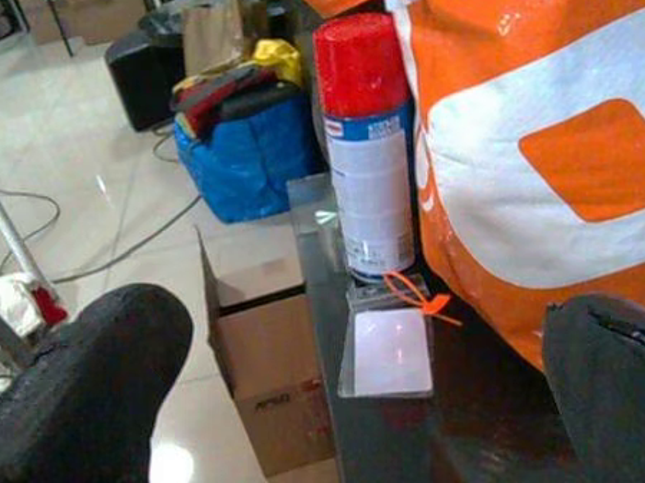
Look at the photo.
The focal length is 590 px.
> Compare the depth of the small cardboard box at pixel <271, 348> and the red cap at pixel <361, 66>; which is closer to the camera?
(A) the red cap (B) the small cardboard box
A
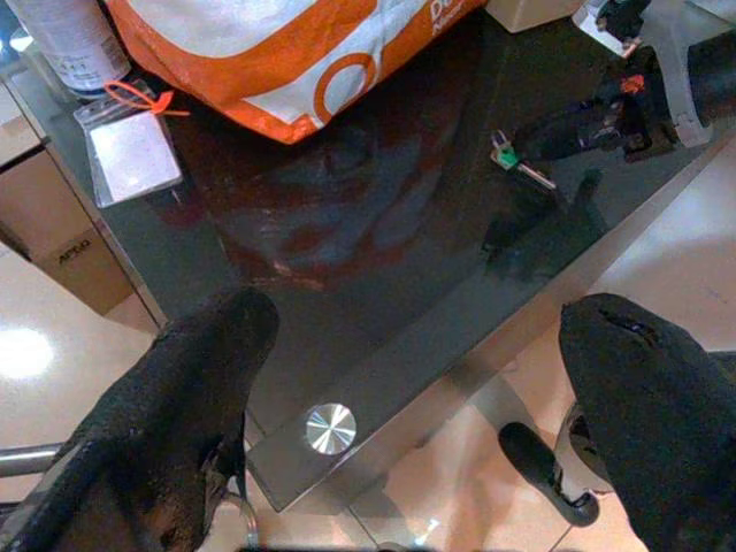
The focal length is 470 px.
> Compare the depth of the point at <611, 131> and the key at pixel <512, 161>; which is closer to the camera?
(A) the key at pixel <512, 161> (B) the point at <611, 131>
B
